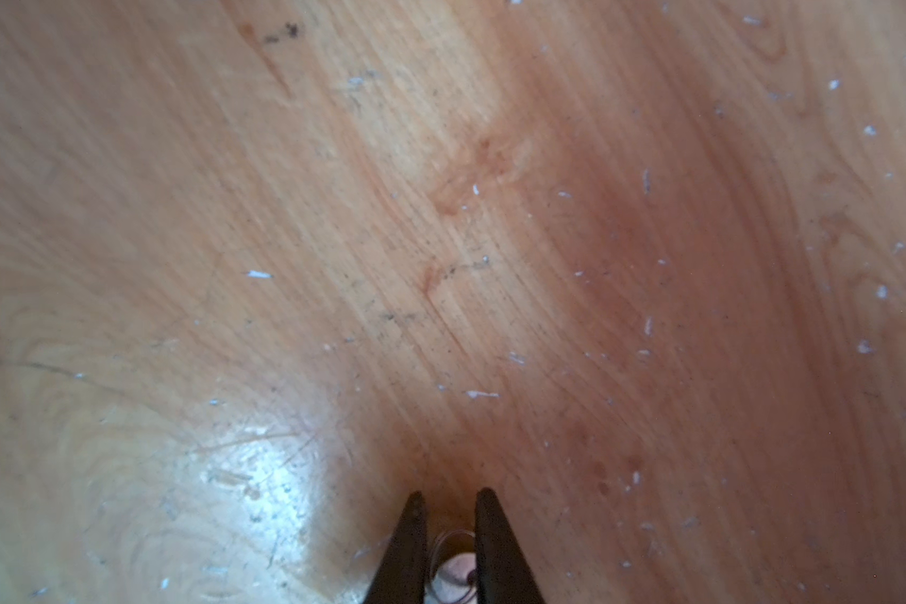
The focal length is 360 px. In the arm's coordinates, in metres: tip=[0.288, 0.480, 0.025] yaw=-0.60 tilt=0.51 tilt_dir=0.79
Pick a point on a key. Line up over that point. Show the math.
Key: pixel (454, 574)
Spot straight below the gripper: (447, 498)
Gap right in the picture ≈ 0.001 m
Gap up in the picture ≈ -0.020 m
Picture right, in the arm's axes = (cos(yaw), sin(yaw)) = (cos(-0.60), sin(-0.60)) = (0.825, -0.565)
Picture up, in the arm's axes = (-sin(yaw), cos(yaw)) = (0.565, 0.825)
Move = gap right × picture right + gap up × picture up = 0.001 × (0.825, -0.565) + (-0.020) × (0.565, 0.825) = (-0.010, -0.017) m
Goal = tip + move = (0.288, 0.480) + (-0.010, -0.017) = (0.278, 0.463) m
Distance to move = √((-0.010)² + (-0.017)²) = 0.01972 m
Lined up already (within 0.02 m)? 0.01972 < 0.02, so yes
